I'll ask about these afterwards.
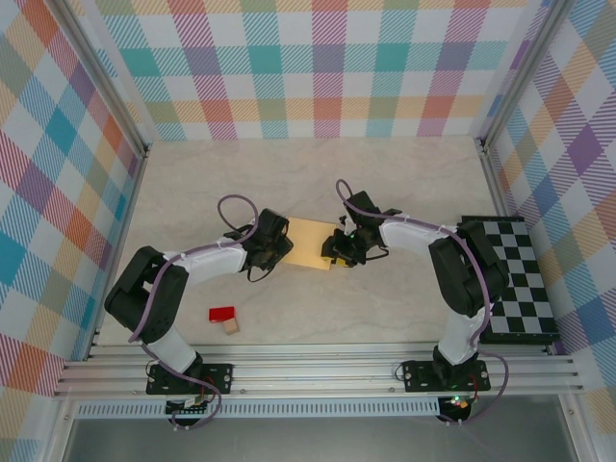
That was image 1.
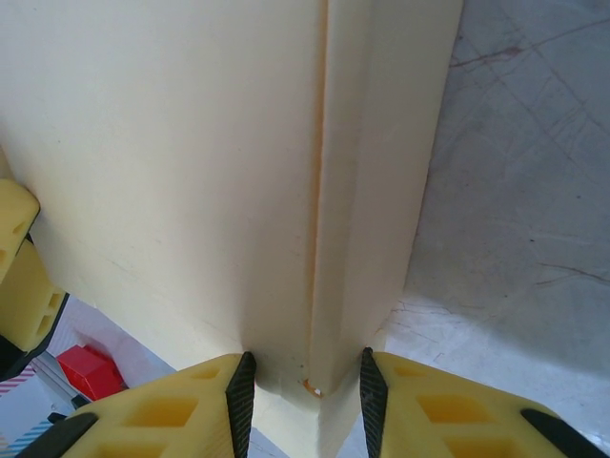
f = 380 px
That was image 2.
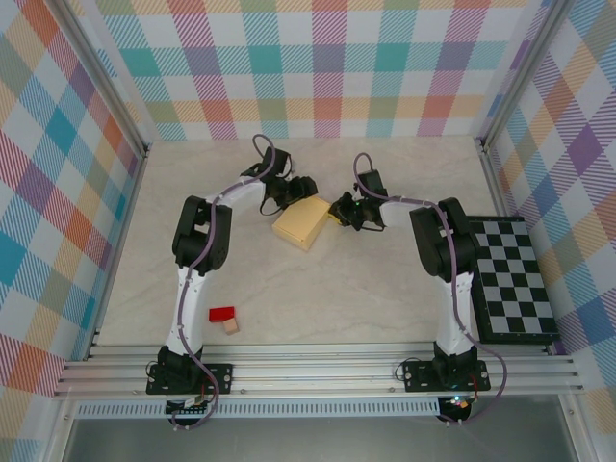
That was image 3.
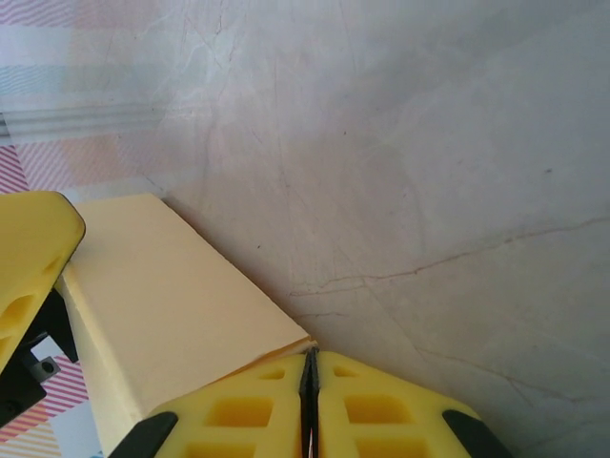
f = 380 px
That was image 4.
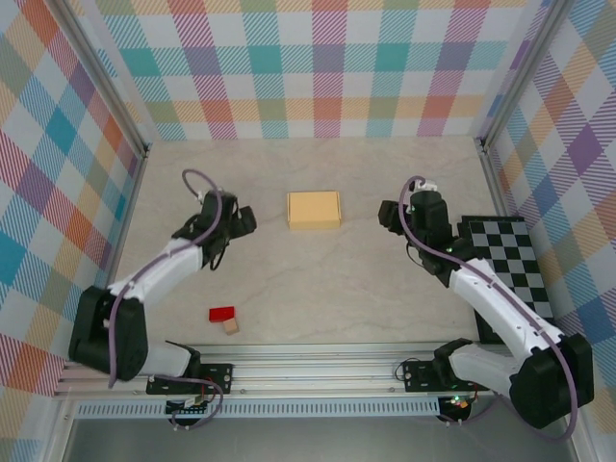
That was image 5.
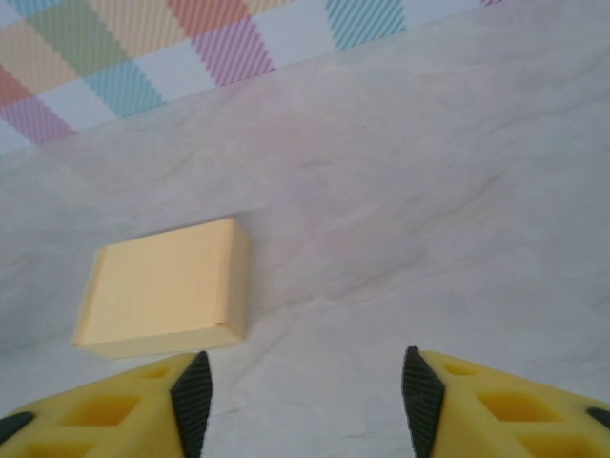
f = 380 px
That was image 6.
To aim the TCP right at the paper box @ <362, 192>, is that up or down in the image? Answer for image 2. up
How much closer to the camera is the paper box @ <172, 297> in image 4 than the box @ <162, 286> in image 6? 0.224m
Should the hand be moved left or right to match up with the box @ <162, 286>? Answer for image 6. left
